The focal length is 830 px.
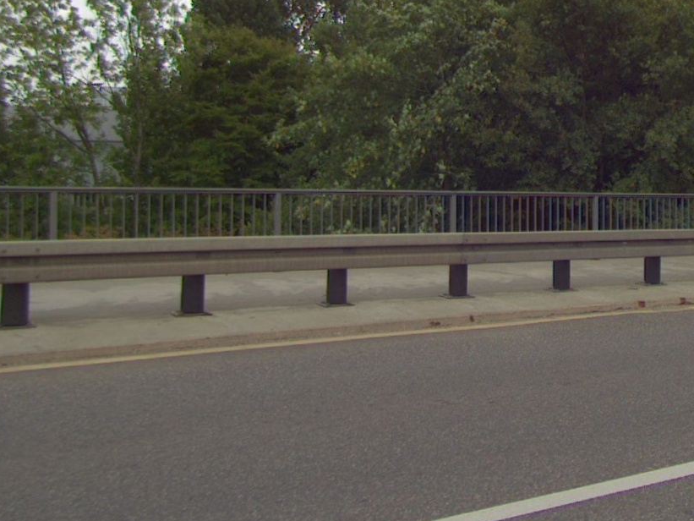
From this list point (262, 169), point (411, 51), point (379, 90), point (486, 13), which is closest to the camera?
point (411, 51)

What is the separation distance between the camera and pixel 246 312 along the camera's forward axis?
7591 millimetres

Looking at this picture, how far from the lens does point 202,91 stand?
40811 mm

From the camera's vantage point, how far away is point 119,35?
3811 centimetres

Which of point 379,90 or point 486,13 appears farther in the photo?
point 379,90

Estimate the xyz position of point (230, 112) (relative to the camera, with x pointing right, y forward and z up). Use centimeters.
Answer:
(-503, 3768, 630)

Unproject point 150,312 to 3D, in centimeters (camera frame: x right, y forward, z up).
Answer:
(-159, 746, -40)

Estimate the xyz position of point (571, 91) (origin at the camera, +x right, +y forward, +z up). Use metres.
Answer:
(4.84, 17.36, 3.49)

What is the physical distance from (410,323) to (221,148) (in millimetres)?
31037

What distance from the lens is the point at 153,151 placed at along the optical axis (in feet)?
132

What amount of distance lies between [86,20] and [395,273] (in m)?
29.3

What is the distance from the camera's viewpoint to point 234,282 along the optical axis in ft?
30.8

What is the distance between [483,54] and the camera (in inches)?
745

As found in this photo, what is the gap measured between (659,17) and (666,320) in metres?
10.0

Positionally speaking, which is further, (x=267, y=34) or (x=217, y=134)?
(x=267, y=34)

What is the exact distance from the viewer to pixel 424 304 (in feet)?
25.9

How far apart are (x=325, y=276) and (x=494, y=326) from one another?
2852mm

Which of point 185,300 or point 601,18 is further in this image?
point 601,18

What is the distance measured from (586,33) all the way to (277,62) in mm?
25271

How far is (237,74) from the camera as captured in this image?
39621 mm

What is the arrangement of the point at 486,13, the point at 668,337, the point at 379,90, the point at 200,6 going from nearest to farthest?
the point at 668,337
the point at 486,13
the point at 379,90
the point at 200,6

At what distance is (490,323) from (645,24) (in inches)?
518

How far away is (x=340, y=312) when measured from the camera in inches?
296
